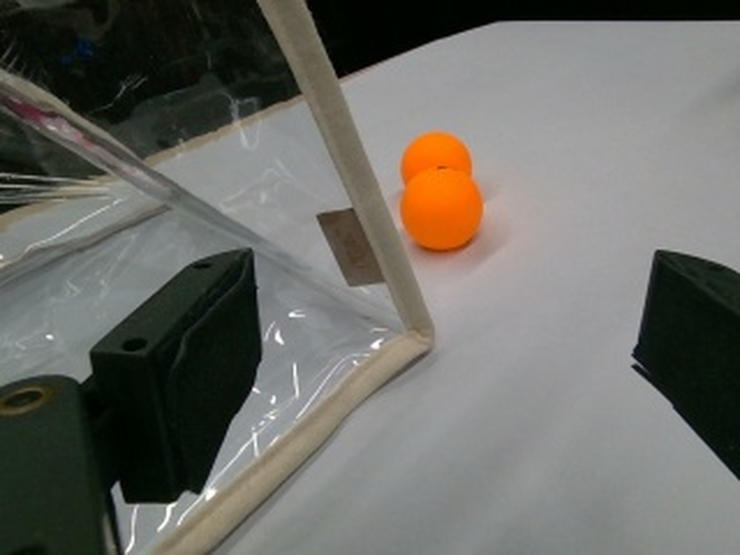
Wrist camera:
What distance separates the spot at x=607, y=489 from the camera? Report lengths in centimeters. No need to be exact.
The depth is 14 centimeters.
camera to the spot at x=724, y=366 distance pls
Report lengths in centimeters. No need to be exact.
7 centimeters or so.
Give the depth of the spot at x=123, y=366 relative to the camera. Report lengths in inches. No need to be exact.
It's roughly 3 inches from the lens.
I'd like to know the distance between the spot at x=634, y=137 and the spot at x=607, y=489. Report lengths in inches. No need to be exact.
About 10 inches.
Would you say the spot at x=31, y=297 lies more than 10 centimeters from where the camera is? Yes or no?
Yes
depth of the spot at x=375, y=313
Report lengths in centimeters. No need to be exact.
I'd say 22 centimeters.
